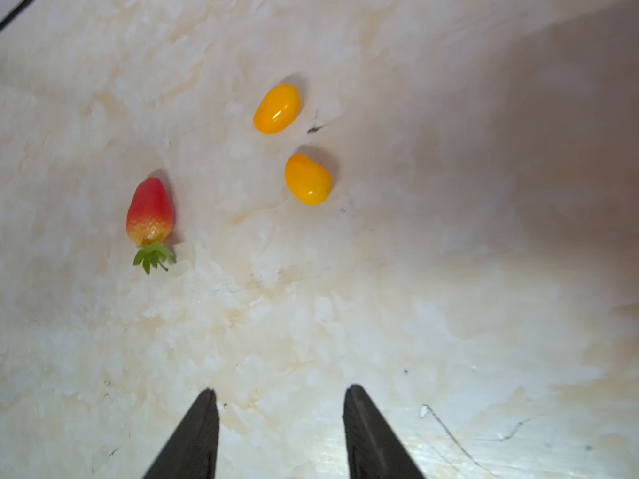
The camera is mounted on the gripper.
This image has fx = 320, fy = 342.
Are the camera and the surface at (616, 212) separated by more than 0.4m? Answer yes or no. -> no
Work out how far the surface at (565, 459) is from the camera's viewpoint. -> 17.5cm
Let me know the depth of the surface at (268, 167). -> 24.3cm
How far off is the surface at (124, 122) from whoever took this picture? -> 30.9cm
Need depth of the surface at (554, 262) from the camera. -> 18.0cm
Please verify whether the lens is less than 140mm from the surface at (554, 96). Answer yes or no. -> no
